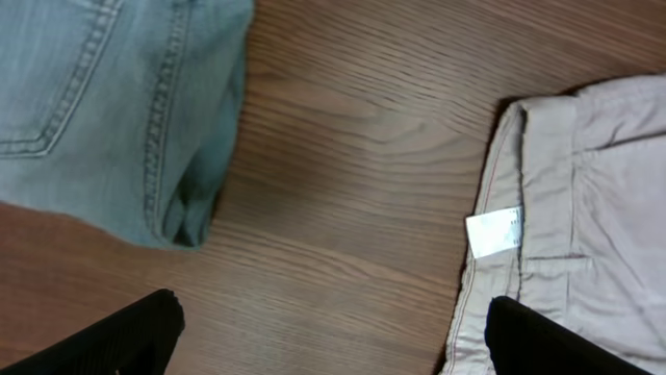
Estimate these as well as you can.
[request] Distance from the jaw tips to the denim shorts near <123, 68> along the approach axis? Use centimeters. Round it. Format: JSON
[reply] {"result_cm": 14}
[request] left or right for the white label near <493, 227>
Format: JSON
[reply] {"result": "right"}
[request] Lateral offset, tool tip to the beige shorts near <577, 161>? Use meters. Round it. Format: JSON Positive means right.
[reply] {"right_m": 0.20}
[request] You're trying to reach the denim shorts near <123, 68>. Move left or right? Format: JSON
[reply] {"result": "left"}
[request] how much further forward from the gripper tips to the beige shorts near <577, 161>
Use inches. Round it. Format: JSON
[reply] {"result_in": 7}
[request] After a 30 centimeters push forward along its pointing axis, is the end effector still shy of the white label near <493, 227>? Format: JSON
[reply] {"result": false}
